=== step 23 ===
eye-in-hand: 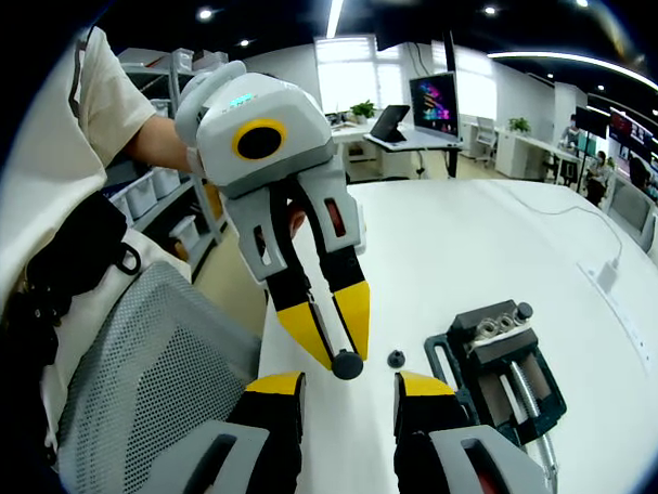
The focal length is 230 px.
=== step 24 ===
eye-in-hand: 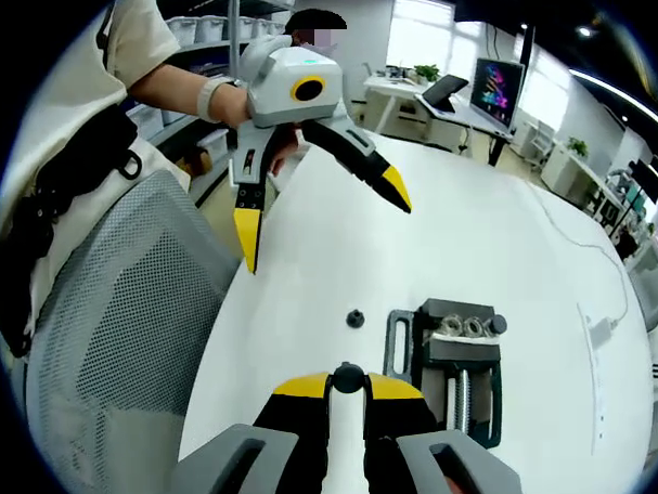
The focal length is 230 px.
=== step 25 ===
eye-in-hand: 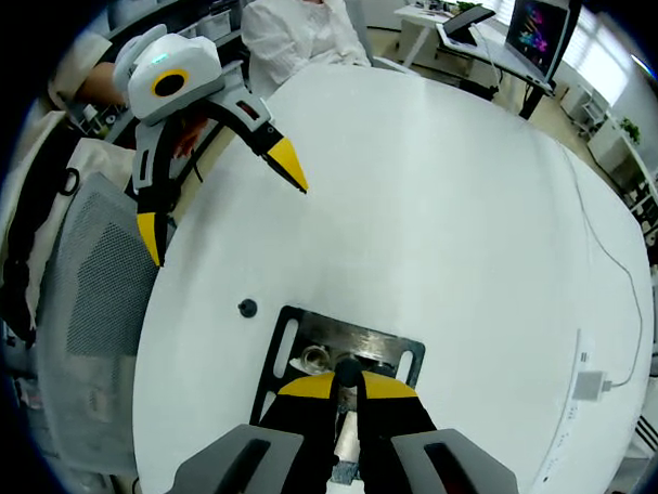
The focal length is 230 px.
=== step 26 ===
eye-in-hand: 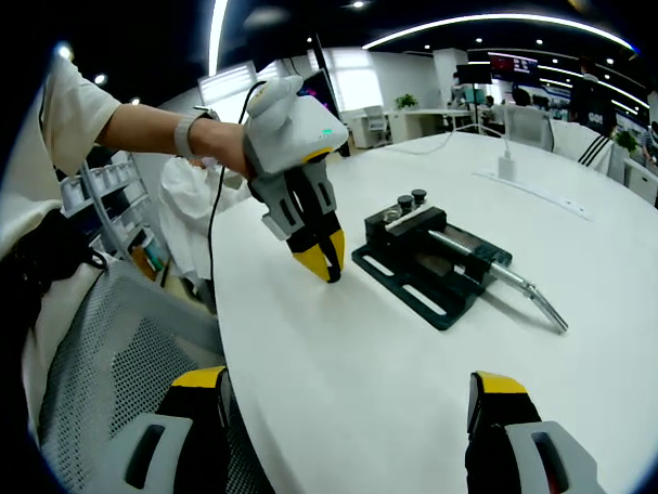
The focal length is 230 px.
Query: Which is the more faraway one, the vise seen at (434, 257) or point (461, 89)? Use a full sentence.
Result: As for the vise seen at (434, 257) and point (461, 89), the farther away is point (461, 89).
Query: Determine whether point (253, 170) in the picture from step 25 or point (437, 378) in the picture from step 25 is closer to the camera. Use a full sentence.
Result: For point (253, 170) in the picture from step 25 versus point (437, 378) in the picture from step 25, closer to the camera is point (437, 378) in the picture from step 25.
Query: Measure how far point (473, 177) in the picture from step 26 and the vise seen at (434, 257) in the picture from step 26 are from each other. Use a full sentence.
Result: Between point (473, 177) in the picture from step 26 and the vise seen at (434, 257) in the picture from step 26, the distance is 34.8 cm.
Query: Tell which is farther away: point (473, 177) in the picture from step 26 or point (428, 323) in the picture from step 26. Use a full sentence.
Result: Between point (473, 177) in the picture from step 26 and point (428, 323) in the picture from step 26, the object deeper in the scene is point (473, 177) in the picture from step 26.
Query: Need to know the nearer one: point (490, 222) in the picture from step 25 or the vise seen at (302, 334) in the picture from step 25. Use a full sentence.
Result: Of the two, point (490, 222) in the picture from step 25 and the vise seen at (302, 334) in the picture from step 25, the one nearest the camera is the vise seen at (302, 334) in the picture from step 25.
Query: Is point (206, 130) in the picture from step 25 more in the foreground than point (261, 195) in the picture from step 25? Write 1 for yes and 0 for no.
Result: 0
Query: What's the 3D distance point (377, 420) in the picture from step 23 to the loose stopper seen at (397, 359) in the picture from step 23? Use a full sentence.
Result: The actual distance between point (377, 420) in the picture from step 23 and the loose stopper seen at (397, 359) in the picture from step 23 is close to 6.6 cm.
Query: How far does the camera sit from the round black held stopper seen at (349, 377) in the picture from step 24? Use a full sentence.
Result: Looking through the camera, the round black held stopper seen at (349, 377) in the picture from step 24 is about 10.9 cm away.
